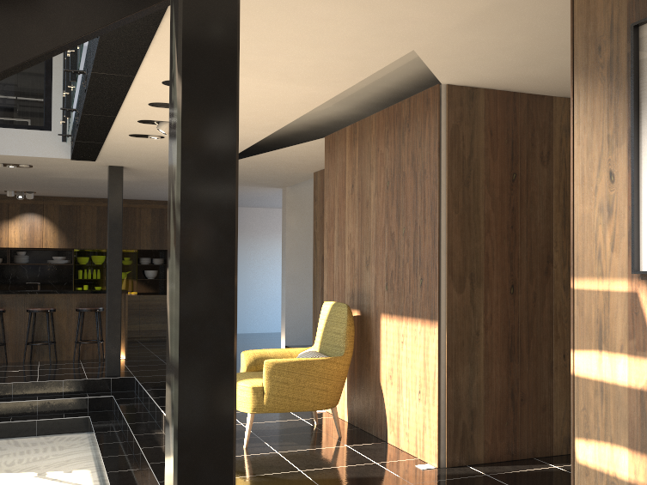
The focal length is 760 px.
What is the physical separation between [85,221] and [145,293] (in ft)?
6.52

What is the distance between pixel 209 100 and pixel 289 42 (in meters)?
2.32

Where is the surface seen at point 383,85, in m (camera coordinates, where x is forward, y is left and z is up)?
(6.74, -0.53, 1.39)

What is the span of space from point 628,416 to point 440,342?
2577mm

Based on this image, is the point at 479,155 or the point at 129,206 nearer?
the point at 479,155

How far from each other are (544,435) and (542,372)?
1.52 ft

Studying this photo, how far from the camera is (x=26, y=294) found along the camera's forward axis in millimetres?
11428

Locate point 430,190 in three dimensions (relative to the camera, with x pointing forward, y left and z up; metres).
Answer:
(5.41, -0.77, 0.37)

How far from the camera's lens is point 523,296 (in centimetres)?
551

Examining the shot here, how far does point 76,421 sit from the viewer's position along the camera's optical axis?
9.04 metres

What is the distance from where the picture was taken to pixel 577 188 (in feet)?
9.99

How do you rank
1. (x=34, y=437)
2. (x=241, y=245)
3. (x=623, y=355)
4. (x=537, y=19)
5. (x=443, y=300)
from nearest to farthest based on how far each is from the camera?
(x=623, y=355)
(x=537, y=19)
(x=443, y=300)
(x=34, y=437)
(x=241, y=245)

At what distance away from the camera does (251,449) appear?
5855 mm

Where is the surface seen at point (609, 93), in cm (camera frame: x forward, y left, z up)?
(288, -110, 58)

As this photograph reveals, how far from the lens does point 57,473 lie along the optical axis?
7.28 metres

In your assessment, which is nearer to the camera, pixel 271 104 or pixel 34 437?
pixel 271 104

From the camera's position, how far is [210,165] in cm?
224

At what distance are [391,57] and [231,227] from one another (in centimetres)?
278

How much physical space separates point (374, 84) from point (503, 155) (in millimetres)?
1681

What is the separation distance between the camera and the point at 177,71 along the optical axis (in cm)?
223

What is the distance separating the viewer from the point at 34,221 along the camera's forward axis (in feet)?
46.6

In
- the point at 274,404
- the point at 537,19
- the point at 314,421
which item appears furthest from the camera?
the point at 314,421
